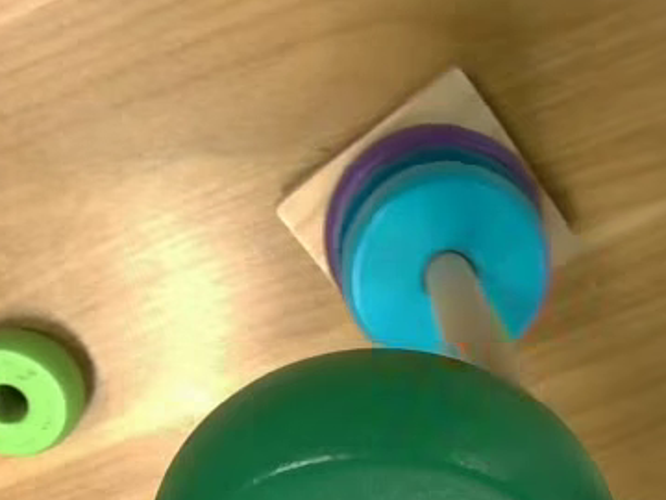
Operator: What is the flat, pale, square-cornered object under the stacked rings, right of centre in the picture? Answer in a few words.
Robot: A wooden base
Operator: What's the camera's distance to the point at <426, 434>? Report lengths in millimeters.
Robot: 75 mm.
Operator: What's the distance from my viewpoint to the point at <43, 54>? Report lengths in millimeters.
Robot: 276 mm.
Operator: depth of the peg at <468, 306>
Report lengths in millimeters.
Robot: 176 mm.
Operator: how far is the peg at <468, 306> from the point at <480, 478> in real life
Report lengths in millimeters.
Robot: 106 mm.
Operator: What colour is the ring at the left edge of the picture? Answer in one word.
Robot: Green
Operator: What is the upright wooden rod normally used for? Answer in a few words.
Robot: Holding stacked toy rings
